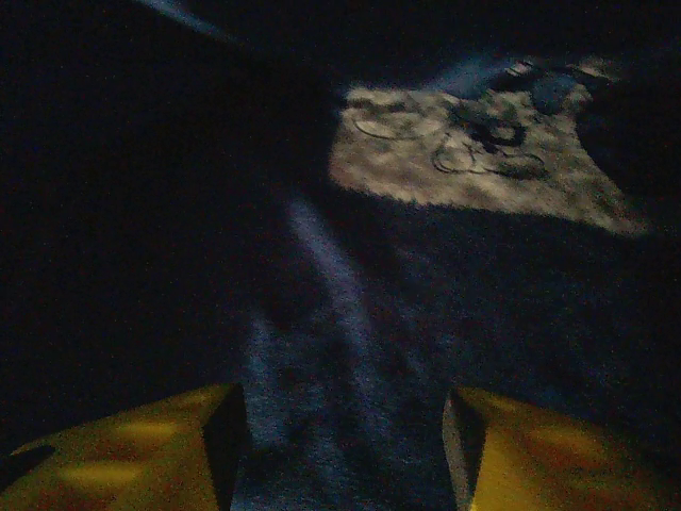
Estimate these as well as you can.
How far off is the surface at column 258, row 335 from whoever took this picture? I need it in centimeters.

15 cm.

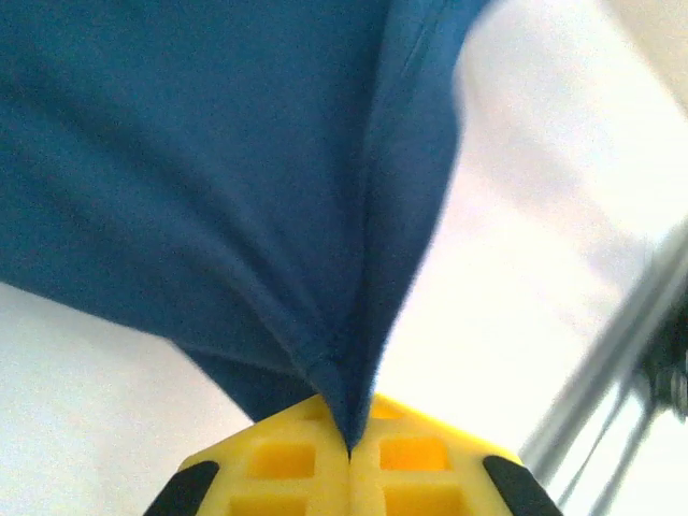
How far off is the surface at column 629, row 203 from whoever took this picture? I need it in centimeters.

42 cm.

